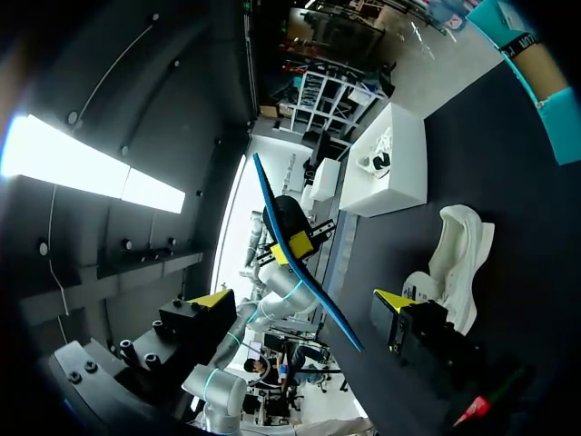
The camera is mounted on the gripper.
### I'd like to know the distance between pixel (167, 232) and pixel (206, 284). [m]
About 1.90 meters.

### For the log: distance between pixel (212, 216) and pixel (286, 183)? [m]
About 2.10 meters.

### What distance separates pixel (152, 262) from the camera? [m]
About 2.30 meters.

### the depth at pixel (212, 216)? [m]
About 4.48 meters.

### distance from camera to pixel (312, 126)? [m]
About 4.56 meters.

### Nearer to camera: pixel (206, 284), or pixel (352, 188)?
Pixel (352, 188).

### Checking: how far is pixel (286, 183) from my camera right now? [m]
About 4.09 meters.

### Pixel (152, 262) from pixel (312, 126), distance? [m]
About 4.73 meters.

